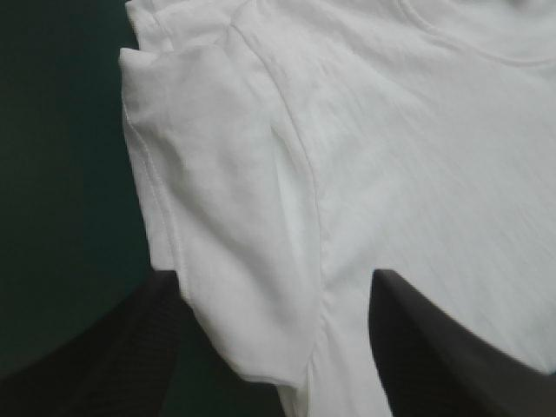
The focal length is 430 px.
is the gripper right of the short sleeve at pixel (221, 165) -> Yes.
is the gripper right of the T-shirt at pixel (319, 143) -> No.
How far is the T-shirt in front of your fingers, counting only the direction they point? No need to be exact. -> Roughly 130 mm.
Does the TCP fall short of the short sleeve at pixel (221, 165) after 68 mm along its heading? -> Yes.
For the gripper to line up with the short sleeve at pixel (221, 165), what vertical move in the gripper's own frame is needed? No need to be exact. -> 7 mm up.
